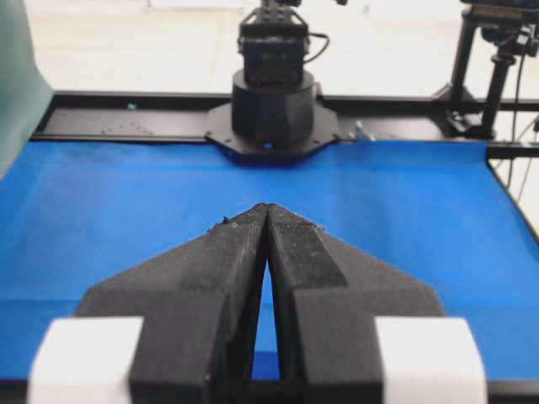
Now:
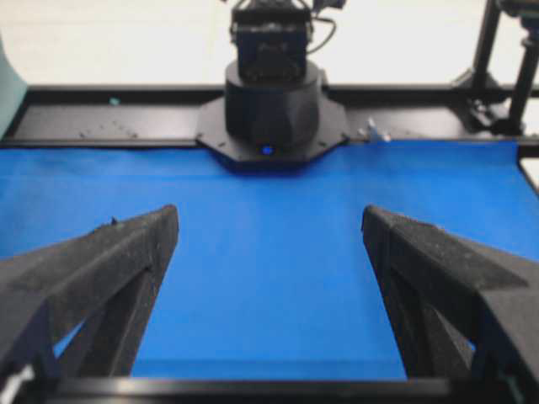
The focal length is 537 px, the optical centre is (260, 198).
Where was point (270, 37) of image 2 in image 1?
[273, 48]
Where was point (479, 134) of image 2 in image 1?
[455, 138]
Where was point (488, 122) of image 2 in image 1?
[463, 129]
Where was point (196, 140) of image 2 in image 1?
[206, 137]
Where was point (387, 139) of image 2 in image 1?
[373, 139]
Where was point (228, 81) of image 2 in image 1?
[235, 85]
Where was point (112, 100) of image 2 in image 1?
[129, 105]
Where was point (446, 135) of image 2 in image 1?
[426, 138]
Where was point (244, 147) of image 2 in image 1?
[248, 143]
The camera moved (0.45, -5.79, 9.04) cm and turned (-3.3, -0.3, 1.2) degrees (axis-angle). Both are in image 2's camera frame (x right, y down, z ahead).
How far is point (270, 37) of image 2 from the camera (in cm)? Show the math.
Match in image 1: (273, 48)
Lens distortion: small
Corrected for the turn = (273, 48) rotated by (3.3, 0.3, -1.2) degrees = (273, 14)
Parallax in y = 14 - 37 = -23 px
Pixels from centre = 14 - 198 = -184 px
Depth = (focal length * move down - pixels from centre * move ahead) / parallax = (537 * (-5.79) - (-184) * 9.04) / (-23) = (-3109.23 - (-1663.36)) / (-23) = -1445.87 / (-23) = 62.9 cm
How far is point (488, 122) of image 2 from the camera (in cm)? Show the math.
Match in image 1: (463, 129)
Lens distortion: small
Corrected for the turn = (463, 129) rotated by (3.3, 0.3, -1.2) degrees = (466, 93)
Parallax in y = 93 - 122 = -29 px
Pixels from centre = 93 - 198 = -105 px
Depth = (focal length * move down - pixels from centre * move ahead) / parallax = (537 * (-5.79) - (-105) * 9.04) / (-29) = (-3109.23 - (-949.2)) / (-29) = -2160.03 / (-29) = 74.5 cm
